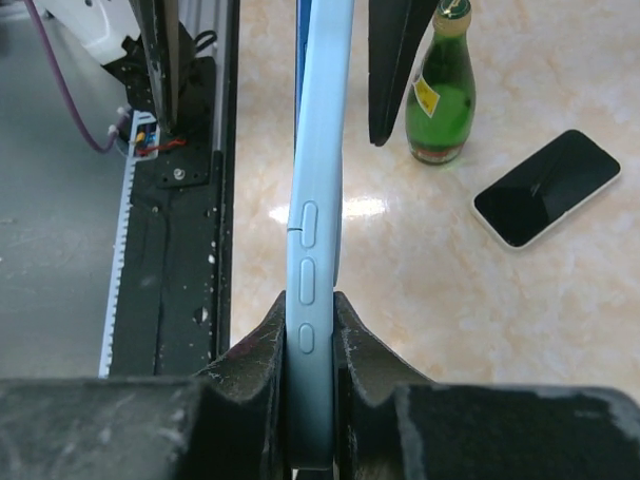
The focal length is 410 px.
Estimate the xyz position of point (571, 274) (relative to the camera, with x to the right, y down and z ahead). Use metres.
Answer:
(0.250, 0.034, 0.401)

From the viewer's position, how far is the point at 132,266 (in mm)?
487

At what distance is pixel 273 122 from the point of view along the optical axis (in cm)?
53.0

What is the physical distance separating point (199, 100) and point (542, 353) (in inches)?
19.18

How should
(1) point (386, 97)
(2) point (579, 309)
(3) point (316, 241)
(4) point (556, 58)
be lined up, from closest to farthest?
(3) point (316, 241)
(1) point (386, 97)
(2) point (579, 309)
(4) point (556, 58)

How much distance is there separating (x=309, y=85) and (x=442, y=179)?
1.245ft

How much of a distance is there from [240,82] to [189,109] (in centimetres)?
8.7

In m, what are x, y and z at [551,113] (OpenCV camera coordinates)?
(0.265, -0.144, 0.465)

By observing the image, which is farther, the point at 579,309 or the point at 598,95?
the point at 598,95

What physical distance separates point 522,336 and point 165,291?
381 mm

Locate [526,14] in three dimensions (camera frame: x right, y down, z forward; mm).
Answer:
(262, -286, 518)

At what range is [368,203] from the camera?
0.468 m

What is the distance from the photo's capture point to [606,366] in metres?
0.368

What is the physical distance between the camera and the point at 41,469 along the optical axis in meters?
0.030

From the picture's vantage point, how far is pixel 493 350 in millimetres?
390

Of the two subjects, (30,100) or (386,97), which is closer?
(386,97)

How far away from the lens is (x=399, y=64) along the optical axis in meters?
0.161

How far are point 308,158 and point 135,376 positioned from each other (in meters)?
0.419

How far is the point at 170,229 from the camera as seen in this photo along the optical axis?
19.53 inches

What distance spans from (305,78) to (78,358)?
0.473 metres

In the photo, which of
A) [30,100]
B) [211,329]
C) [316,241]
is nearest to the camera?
[316,241]

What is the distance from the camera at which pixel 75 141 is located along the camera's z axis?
575mm
